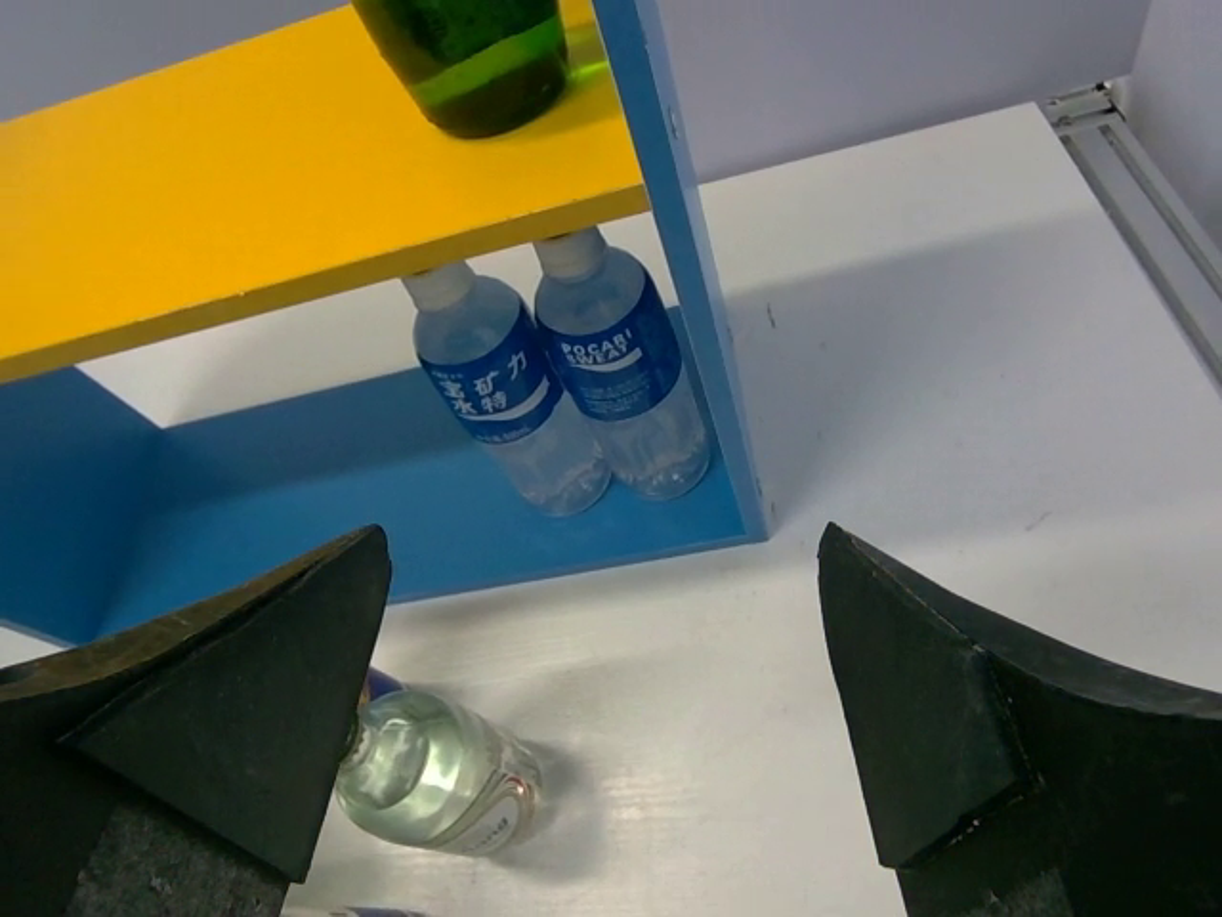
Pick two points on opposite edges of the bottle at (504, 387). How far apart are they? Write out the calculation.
Real size ≈ 5.5 cm
Edges: (455, 413), (548, 365)
Size in the image = √((548 - 455)² + (413 - 365)²) = 105 px
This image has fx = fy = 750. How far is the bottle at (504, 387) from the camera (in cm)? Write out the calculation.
Depth = focal length · real size / size in the image = 750 · 5.5 / 105 = 39.3 cm
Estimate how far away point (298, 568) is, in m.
0.118
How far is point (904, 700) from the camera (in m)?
0.101
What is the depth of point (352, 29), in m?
0.360
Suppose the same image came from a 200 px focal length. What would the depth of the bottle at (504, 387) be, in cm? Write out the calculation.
Depth = focal length · real size / size in the image = 200 · 5.5 / 105 = 10.5 cm
